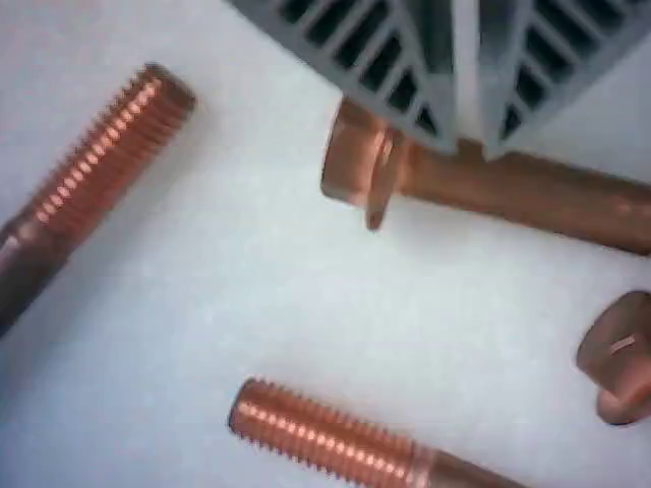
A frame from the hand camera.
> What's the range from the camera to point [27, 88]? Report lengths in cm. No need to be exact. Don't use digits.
Fifteen centimetres.
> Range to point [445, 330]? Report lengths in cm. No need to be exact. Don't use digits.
Fifteen centimetres.
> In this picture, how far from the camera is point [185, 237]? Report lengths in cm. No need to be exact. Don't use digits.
Fifteen centimetres.
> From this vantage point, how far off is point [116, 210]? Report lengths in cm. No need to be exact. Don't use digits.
Fifteen centimetres.
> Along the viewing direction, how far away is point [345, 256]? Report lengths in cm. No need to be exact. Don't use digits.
Fifteen centimetres.
